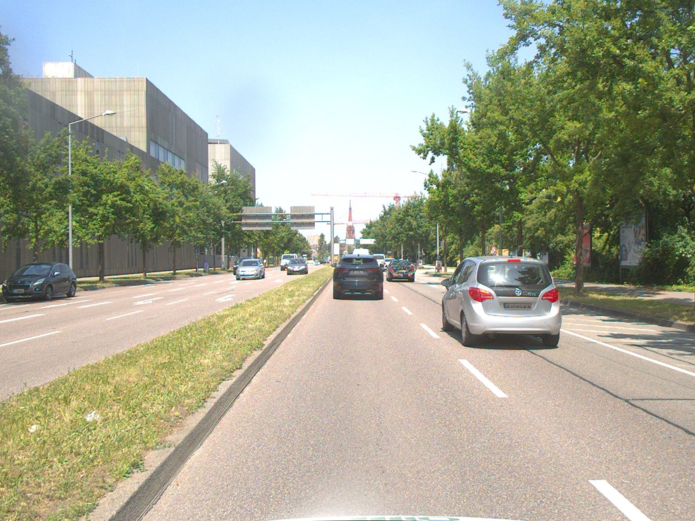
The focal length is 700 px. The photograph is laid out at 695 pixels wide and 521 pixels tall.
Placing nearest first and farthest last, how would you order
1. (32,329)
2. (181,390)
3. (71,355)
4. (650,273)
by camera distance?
(181,390), (71,355), (32,329), (650,273)

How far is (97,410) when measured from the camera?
6.03 m

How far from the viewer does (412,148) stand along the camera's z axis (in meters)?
40.1

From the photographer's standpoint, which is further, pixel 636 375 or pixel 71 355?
pixel 71 355

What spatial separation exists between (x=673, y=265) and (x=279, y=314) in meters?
21.8

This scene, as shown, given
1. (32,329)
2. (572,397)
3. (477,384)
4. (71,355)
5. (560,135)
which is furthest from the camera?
(560,135)

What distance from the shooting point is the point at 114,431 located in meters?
5.41

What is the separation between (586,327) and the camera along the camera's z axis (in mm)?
16161

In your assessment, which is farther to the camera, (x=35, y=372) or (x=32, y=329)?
(x=32, y=329)

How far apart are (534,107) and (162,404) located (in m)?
23.9

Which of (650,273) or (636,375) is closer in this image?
(636,375)

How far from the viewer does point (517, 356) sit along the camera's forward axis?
11303mm

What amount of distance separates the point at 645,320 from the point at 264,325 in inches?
415

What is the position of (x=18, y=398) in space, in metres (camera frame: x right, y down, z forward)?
(-3.47, 1.39, 7.51)

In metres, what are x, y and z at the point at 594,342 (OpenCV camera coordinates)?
(4.69, 1.48, 13.19)

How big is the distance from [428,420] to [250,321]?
25.6ft

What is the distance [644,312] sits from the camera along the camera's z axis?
733 inches

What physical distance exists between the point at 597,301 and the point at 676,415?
56.9 feet

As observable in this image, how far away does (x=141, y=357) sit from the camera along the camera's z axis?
8.72m

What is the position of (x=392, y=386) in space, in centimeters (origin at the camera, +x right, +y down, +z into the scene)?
(55, 146, 853)

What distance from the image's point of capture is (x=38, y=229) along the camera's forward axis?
3808 cm

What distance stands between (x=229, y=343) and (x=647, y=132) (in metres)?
14.7

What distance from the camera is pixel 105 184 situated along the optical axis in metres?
46.2
